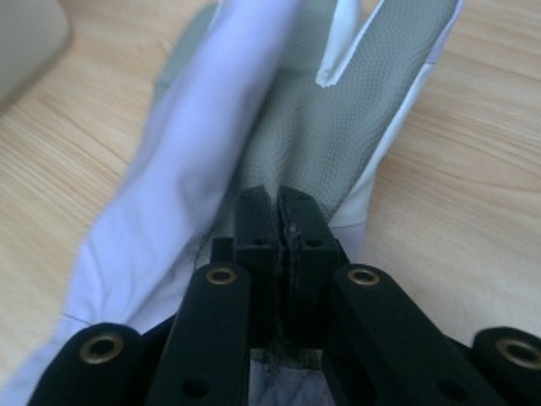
Compared with the glove at (316,127), is pixel (51,205) closer to the camera?
Answer:
no
nearer the camera? pixel (65,312) or pixel (100,22)
Answer in a sentence.
Answer:
It's pixel (65,312).
What is the depth value of pixel (325,273)? Give it in inches. A rough figure will do. Tell me briefly.
Answer:
3in from the camera.
What's the z-distance of pixel (315,51) from the camera? Give it in inches. A rough figure will do. Answer in a sentence.
Answer:
It's 6in away.
Compute the depth of pixel (278,144) in camera coordinates. Give it in inches. A rough figure will do. Tell me briefly.
Answer:
Close to 5in.
Estimate the distance between the camera and pixel (112,175). Give it in inches. A rough figure will do. Tell me briefly.
Answer:
Depth: 7in.
